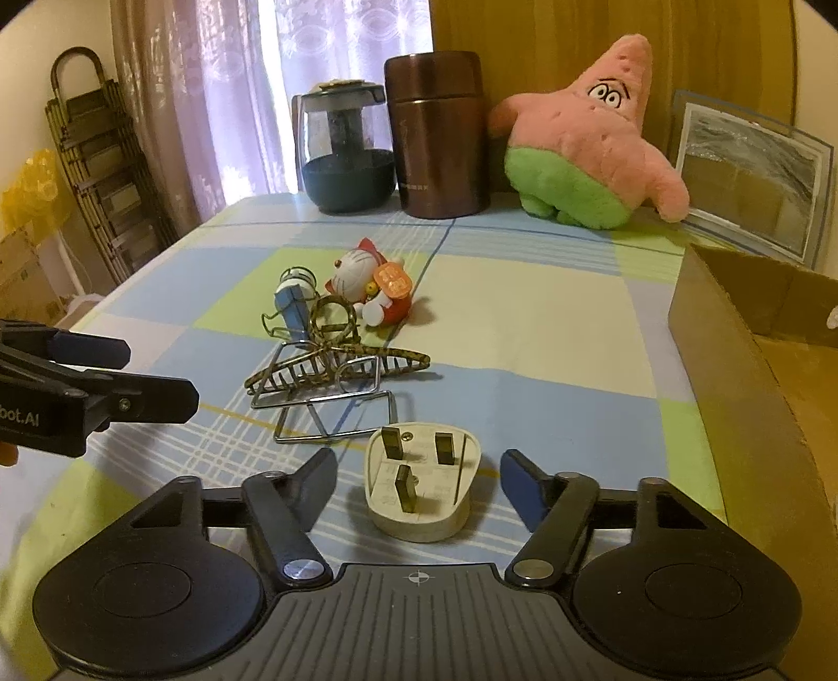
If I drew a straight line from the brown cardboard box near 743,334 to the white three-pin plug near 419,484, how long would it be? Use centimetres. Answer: ~15.9 centimetres
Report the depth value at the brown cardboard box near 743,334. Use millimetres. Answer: 131 millimetres, roughly.
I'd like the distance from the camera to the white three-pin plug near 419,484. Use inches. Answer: Estimated at 5.9 inches.
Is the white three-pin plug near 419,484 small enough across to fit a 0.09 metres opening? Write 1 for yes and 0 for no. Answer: 1
